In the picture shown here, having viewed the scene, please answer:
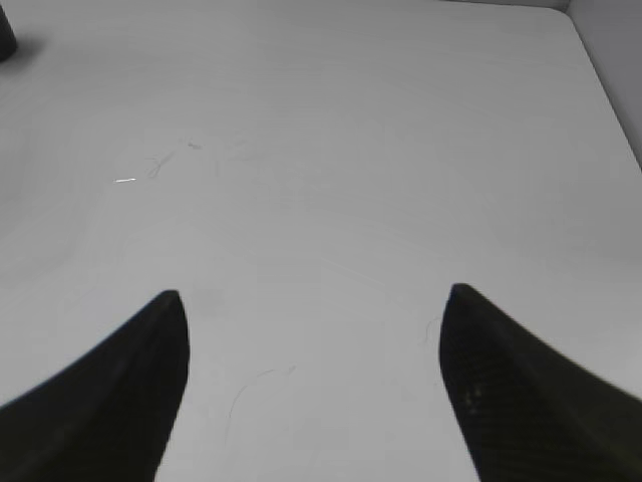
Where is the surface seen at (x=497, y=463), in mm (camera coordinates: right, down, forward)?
(33, 45, 93)

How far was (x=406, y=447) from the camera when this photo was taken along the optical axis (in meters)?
0.293

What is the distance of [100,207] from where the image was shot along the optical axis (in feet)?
1.294

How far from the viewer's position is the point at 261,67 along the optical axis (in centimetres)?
51.6

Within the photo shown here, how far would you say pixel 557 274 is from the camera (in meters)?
0.372

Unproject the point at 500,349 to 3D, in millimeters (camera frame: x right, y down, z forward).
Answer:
(32, 23, 91)

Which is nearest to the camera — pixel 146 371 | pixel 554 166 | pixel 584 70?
pixel 146 371

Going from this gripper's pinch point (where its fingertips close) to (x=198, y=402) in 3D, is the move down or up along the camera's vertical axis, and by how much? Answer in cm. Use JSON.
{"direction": "down", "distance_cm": 8.5}

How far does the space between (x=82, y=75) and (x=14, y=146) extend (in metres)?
0.106

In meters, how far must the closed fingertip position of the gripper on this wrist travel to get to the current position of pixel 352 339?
0.220

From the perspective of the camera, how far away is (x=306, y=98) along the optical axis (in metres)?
0.488

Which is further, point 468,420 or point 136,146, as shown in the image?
point 136,146

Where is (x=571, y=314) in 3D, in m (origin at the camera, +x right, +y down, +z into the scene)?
(0.176, 0.065, 0.352)

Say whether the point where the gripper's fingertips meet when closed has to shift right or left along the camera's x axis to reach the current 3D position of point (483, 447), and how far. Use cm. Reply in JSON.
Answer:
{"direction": "right", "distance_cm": 3.3}

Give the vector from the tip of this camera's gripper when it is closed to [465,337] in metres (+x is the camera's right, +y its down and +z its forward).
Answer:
(0.032, -0.001, -0.015)

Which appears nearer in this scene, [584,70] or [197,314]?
[197,314]

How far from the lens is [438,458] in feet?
0.952

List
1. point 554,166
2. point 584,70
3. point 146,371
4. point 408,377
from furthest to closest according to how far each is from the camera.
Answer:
point 584,70 → point 554,166 → point 408,377 → point 146,371

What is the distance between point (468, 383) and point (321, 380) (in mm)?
223

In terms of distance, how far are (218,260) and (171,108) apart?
0.183 meters

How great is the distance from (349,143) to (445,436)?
0.258 metres

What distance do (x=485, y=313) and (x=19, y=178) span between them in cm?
42.2

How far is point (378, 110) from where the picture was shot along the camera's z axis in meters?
0.480

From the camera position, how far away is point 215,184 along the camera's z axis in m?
0.414

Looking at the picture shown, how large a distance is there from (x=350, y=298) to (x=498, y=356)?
263mm

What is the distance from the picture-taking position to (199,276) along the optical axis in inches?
14.11

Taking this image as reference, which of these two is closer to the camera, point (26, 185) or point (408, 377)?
point (408, 377)
